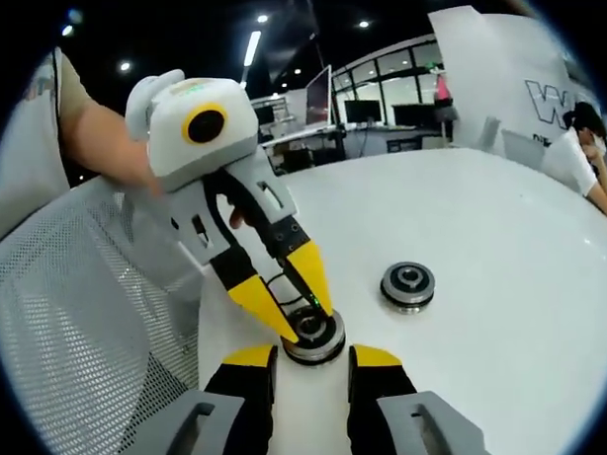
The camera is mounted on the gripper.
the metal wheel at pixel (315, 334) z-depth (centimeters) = 11.4
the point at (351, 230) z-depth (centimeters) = 25.2
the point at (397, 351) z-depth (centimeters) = 10.8
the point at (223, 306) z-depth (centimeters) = 17.5
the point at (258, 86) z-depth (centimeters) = 387.4
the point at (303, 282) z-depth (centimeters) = 12.6
